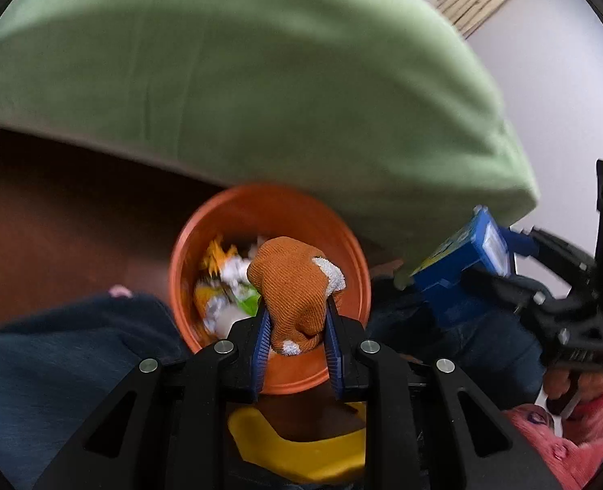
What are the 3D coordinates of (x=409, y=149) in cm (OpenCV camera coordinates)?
(10.1, -8.8, 20.5)

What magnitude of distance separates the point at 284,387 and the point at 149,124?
319 millimetres

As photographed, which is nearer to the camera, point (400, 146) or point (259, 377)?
point (259, 377)

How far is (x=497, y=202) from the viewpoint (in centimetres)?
21.7

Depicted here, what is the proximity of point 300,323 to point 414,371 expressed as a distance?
51 mm

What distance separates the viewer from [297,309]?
0.328 ft

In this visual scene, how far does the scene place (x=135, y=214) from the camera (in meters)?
0.442

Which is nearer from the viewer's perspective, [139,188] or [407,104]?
[407,104]

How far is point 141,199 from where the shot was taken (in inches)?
17.91

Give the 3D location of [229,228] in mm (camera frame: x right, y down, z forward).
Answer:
(-101, -23, 341)

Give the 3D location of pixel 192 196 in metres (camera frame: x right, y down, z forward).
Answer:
(-0.236, -0.106, 0.502)

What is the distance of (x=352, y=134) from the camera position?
0.674 ft

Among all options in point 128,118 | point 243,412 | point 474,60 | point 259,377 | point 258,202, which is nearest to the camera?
point 259,377

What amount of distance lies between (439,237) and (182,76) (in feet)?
1.194

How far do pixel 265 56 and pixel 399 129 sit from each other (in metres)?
0.128

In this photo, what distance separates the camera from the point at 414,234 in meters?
0.331

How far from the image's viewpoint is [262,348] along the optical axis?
0.087 m

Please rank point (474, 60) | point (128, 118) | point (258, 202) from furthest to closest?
point (258, 202) → point (128, 118) → point (474, 60)

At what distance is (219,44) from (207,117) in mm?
79

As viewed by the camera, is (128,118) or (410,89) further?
(128,118)

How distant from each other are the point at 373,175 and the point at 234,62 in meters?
0.169

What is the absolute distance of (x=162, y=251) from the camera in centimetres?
44.5

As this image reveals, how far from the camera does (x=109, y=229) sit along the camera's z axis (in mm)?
411
